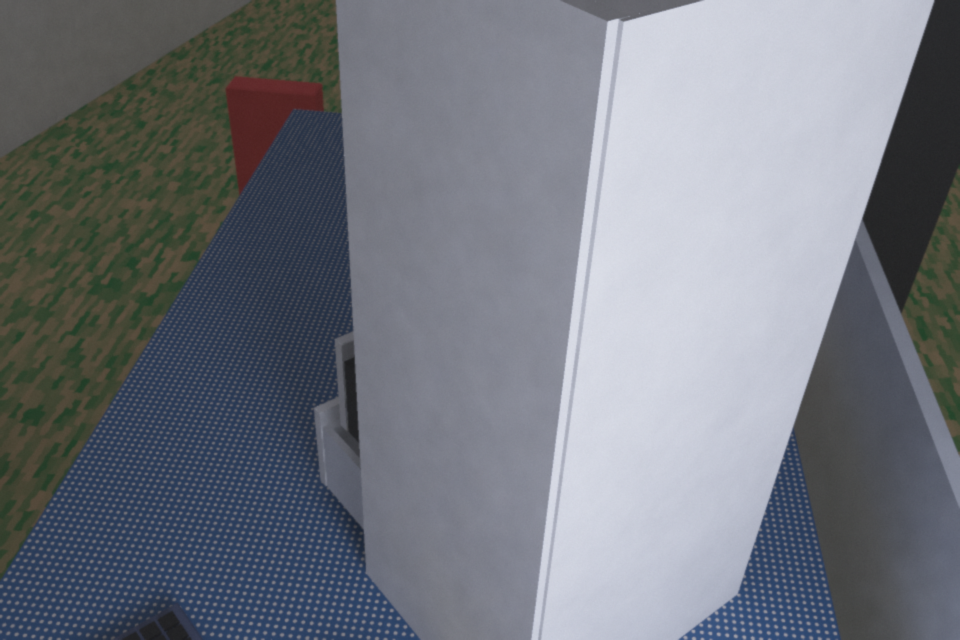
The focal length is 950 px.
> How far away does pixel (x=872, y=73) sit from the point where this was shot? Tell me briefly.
Looks like 62.2 centimetres.
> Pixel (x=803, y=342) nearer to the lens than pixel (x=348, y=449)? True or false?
True.
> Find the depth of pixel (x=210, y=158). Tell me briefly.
Roughly 339.0 centimetres.
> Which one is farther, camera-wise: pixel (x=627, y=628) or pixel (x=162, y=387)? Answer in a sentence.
Pixel (x=162, y=387) is the more distant one.
